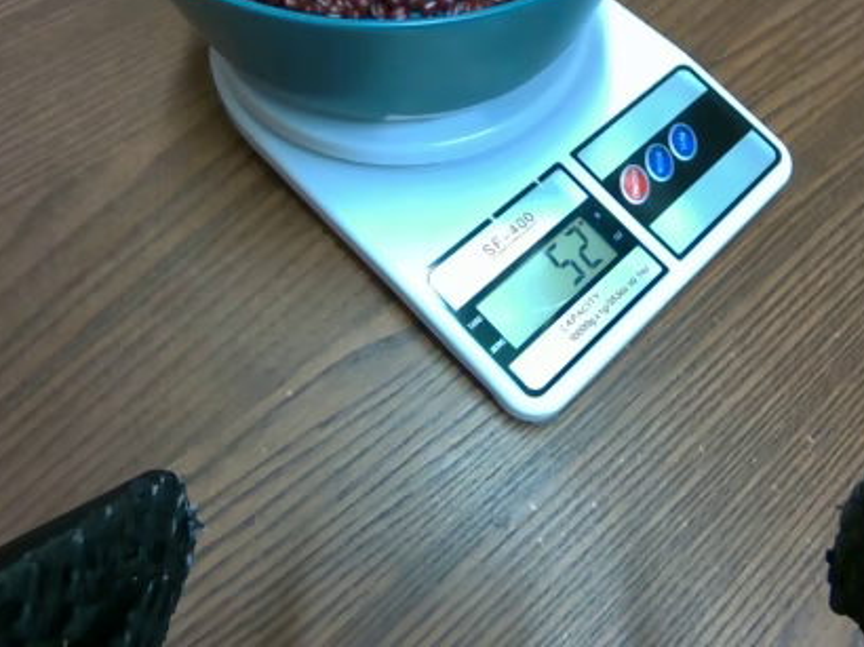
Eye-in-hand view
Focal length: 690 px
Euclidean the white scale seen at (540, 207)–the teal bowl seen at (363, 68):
8 cm
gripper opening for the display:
2 cm
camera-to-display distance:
23 cm
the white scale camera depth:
24 cm
